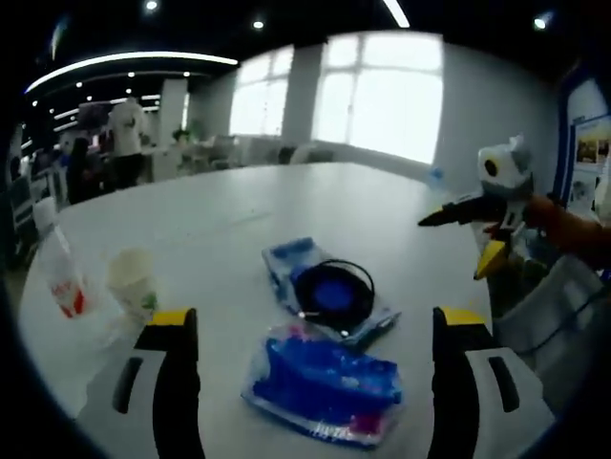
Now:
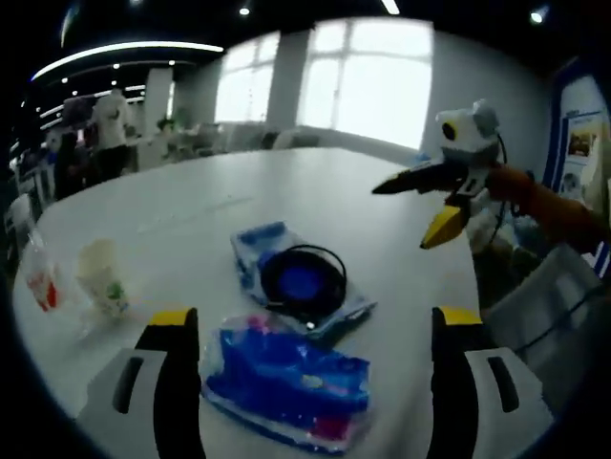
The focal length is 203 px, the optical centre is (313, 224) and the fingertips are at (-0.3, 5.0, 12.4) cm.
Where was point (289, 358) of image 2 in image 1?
[329, 362]
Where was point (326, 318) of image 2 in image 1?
[358, 327]
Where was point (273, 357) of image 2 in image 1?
[315, 362]
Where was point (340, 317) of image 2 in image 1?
[371, 326]
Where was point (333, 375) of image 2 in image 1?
[367, 376]
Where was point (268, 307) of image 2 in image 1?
[305, 317]
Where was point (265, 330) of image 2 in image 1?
[305, 338]
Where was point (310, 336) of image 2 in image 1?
[346, 342]
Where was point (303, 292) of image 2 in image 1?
[336, 303]
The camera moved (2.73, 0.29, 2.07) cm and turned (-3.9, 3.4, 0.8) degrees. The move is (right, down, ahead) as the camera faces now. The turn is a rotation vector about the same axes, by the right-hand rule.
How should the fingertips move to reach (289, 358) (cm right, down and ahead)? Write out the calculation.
In image 1: (329, 362)
Lens distortion: too large to triangulate
Depth ≈ 15.1 cm
Right of the camera ≈ -2.1 cm
Down from the camera ≈ 11.8 cm
Offset = (right, down, depth) - fingertips = (-2.1, 11.8, 15.1) - (-0.3, 5.0, 12.4) = (-1.8, 6.8, 2.7) cm
Is that point where the fingertips would close? no
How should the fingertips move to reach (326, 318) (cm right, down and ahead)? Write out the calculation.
In image 1: (358, 327)
Lens distortion: too large to triangulate
Depth ≈ 20.4 cm
Right of the camera ≈ 1.5 cm
Down from the camera ≈ 10.2 cm
Offset = (right, down, depth) - fingertips = (1.5, 10.2, 20.4) - (-0.3, 5.0, 12.4) = (1.8, 5.2, 8.0) cm
Is that point where the fingertips would close? no
